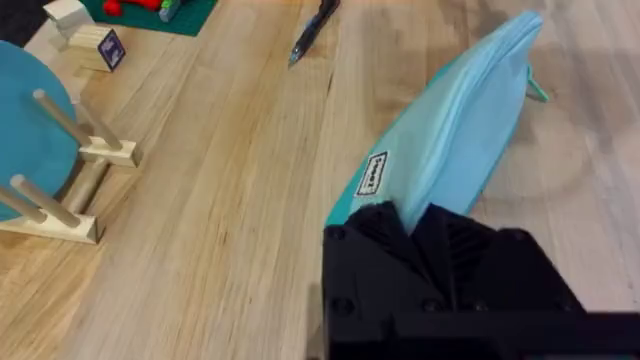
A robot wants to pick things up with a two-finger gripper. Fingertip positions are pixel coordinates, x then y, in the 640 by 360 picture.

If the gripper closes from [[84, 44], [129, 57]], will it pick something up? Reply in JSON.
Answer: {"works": true}

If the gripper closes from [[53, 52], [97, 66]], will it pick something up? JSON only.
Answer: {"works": false, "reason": "finger_hits_object"}

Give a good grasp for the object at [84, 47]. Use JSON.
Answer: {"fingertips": [[86, 79], [120, 34]]}

